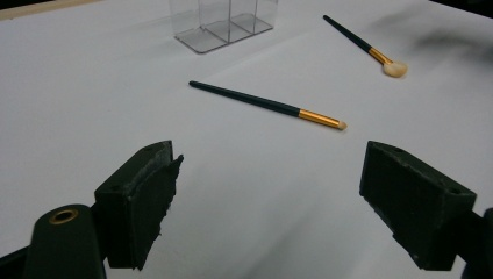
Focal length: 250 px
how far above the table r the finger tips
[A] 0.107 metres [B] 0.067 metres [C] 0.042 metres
B
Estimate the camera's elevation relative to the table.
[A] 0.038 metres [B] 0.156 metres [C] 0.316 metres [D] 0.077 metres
B
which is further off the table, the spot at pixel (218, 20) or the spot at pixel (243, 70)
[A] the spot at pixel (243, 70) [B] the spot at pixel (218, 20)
B
